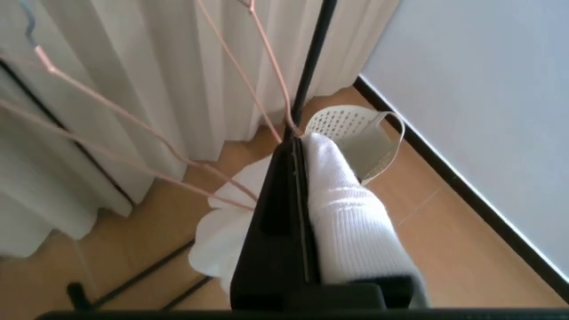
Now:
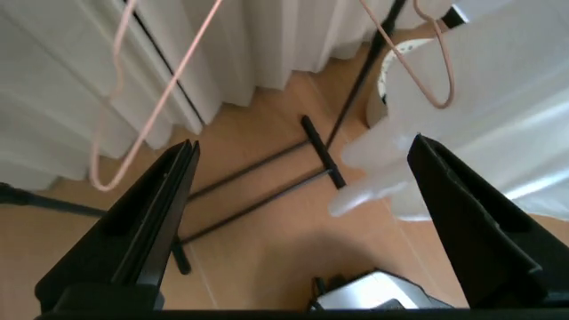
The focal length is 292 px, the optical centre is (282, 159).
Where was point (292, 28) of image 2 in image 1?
[219, 104]
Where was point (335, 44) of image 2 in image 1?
[262, 114]
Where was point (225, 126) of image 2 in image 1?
[158, 203]
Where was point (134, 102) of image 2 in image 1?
[49, 193]
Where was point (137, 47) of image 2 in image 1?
[49, 139]
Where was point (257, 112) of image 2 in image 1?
[192, 185]
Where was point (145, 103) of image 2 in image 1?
[62, 192]
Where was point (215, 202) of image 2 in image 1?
[151, 289]
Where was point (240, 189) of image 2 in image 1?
[179, 270]
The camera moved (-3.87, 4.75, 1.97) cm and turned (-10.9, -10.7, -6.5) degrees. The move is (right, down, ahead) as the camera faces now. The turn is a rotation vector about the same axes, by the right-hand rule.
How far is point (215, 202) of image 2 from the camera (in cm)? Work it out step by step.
Same point in image 1: (151, 289)
Lens distortion: small
Corrected for the turn = (151, 289) rotated by (10.9, 10.7, 6.5) degrees = (208, 210)
Parallax in y = 210 - 202 = 8 px, too small to triangulate
Depth ≈ 129.2 cm
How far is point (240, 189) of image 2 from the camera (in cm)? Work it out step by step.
Same point in image 1: (179, 270)
Lens distortion: small
Corrected for the turn = (179, 270) rotated by (10.9, 10.7, 6.5) degrees = (233, 198)
Parallax in y = 198 - 189 = 9 px, too small to triangulate
Depth ≈ 131.0 cm
